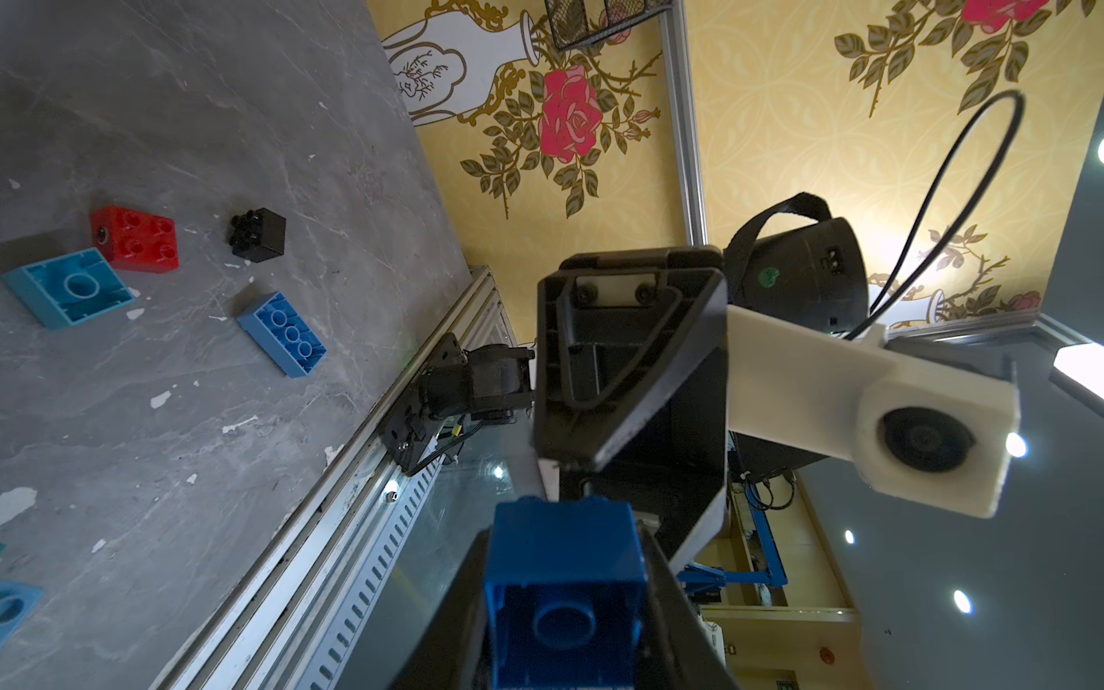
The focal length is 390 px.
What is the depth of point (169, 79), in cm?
28.6
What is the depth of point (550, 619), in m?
0.076
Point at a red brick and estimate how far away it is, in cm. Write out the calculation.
Position in the image: (137, 237)
Opposite edges: (131, 271), (137, 210)
Span in pixels = √((137 − 131)² + (271 − 210)²) = 61 px
True span ≈ 3.5 cm
Depth = focal length × true span / span in pixels = 390 × 3.5 / 61 = 22.4 cm
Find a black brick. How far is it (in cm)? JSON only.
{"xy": [257, 234], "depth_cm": 30.3}
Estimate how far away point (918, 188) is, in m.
0.603
